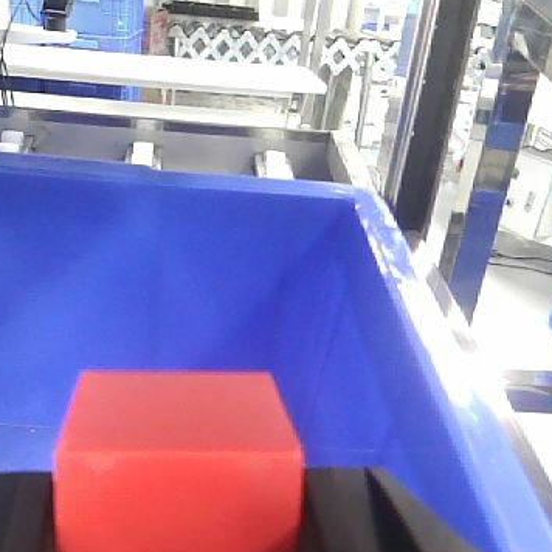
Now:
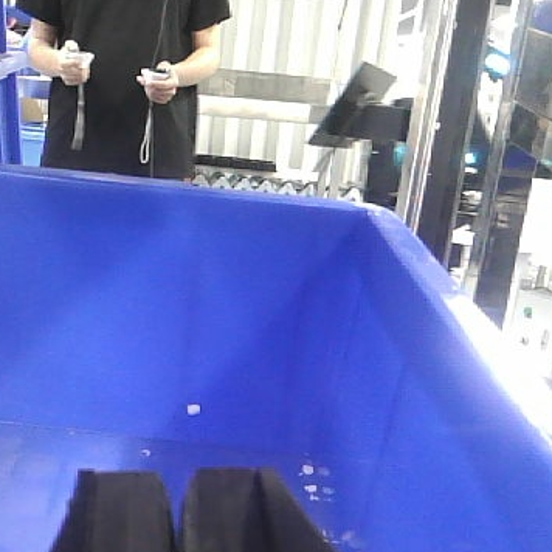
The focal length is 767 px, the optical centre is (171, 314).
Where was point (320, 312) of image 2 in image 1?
[298, 308]
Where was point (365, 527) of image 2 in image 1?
out of view
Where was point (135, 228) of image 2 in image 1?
[88, 223]
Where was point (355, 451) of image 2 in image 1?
hidden
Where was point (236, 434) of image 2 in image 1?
hidden
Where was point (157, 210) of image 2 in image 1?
[112, 202]
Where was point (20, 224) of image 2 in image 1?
out of view
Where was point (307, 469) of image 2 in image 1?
hidden
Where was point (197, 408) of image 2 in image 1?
hidden
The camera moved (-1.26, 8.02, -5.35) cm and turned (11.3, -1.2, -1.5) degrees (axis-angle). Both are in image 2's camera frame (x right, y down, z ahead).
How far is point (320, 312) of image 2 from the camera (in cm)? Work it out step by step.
Same point in image 1: (298, 308)
Lens distortion: small
Without the rotation = (298, 308) rotated by (-11.3, 1.2, 1.5) degrees = (315, 465)
Disparity in y = 465 − 312 = 153 px
Pixels from centre = 465 − 314 = 151 px
Depth = (focal length × move down − pixels from centre × move ahead) ÷ disparity = (767 × 8.02 − 151 × (-5.35)) ÷ 153 = (6151.34 − (-807.85)) ÷ 153 = 6959.19 ÷ 153 = 45.5 cm
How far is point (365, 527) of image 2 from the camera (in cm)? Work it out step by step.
Same point in image 1: out of view, so can't triangulate
Depth ≈ 37.6 cm
